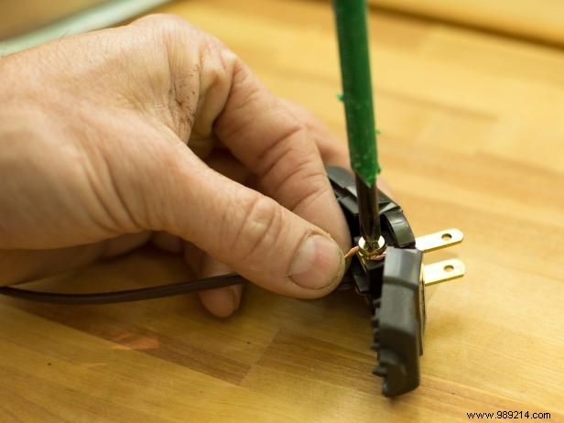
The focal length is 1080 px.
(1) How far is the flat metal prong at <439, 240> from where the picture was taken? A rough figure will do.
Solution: 35 centimeters
